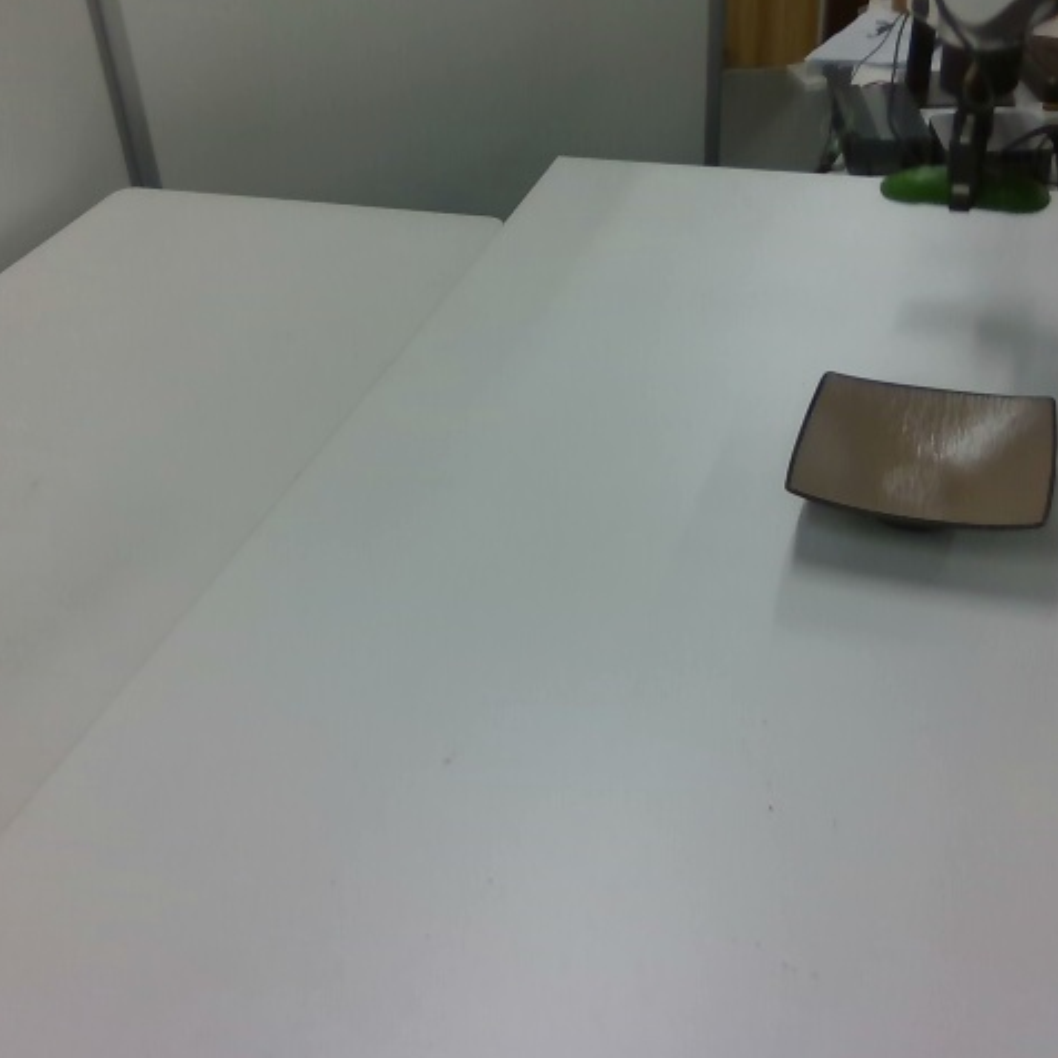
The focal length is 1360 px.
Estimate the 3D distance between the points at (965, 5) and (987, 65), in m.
0.166
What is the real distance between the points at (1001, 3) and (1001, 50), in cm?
19.9
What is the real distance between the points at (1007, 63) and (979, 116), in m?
0.054
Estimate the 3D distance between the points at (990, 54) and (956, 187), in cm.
13.7
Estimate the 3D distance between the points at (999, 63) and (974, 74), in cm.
2.3
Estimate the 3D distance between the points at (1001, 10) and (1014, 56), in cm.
18.6
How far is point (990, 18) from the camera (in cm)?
113.4
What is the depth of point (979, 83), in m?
1.302
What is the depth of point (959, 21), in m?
1.158
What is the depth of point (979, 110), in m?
1.319
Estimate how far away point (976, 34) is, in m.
1.158
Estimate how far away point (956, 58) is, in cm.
129.9
